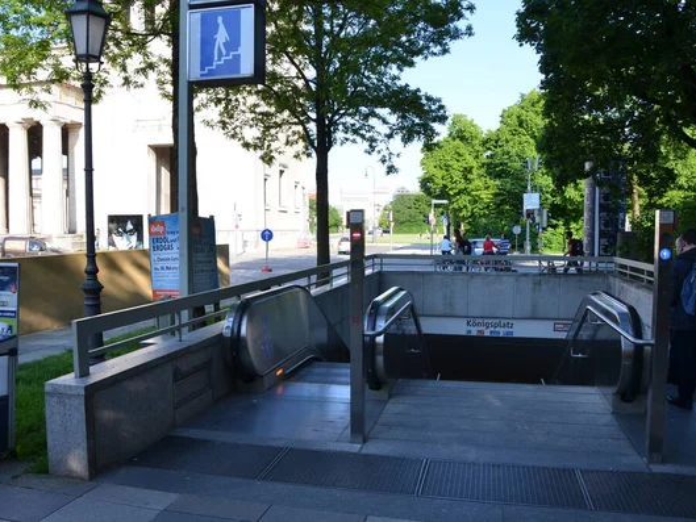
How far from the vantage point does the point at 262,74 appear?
673cm

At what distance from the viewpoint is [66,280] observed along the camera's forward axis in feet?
42.1

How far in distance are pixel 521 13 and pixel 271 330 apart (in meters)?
11.8

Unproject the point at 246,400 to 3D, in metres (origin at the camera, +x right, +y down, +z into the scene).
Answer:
(-1.05, 1.45, 6.32)

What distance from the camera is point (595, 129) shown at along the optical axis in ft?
53.8

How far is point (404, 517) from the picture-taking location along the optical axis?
3714 mm

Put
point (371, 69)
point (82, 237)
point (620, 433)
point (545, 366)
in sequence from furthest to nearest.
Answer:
1. point (82, 237)
2. point (545, 366)
3. point (371, 69)
4. point (620, 433)

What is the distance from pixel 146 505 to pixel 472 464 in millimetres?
2314

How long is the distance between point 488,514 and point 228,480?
180cm

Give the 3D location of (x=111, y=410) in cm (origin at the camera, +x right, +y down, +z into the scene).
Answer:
(-175, 111, 451)

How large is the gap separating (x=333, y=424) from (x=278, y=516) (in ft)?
6.00

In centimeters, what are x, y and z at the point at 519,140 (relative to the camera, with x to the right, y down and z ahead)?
(1439, -1019, 5105)

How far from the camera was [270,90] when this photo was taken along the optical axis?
50.9ft

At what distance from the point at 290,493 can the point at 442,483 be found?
3.48 ft

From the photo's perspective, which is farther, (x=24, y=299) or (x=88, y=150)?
(x=24, y=299)

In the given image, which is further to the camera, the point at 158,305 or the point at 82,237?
the point at 82,237

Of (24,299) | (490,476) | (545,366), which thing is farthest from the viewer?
(545,366)

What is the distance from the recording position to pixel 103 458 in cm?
444

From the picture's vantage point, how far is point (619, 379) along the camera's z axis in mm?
5832

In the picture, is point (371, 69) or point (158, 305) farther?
point (371, 69)

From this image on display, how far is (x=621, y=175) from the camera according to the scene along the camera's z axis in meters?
17.6

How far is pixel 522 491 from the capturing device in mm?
4085

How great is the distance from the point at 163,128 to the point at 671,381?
55563 mm
